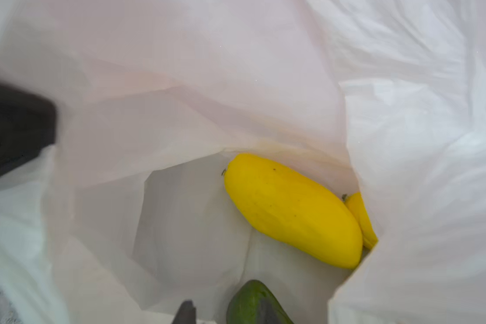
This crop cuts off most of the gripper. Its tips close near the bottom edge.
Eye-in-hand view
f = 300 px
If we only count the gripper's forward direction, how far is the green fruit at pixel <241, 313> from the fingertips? 70mm.
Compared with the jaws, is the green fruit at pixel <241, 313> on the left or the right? Right.
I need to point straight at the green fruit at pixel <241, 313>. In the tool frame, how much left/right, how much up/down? Right by 13mm and down by 98mm.
